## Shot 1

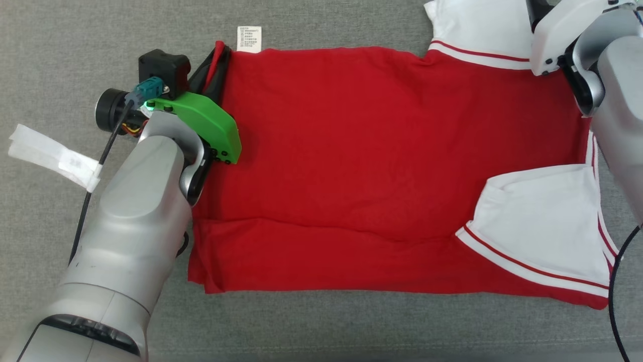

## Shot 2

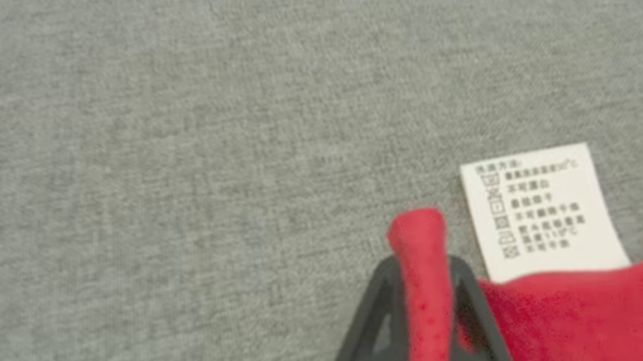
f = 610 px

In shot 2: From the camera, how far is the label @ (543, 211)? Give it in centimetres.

11.4

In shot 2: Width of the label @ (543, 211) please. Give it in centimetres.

2.6

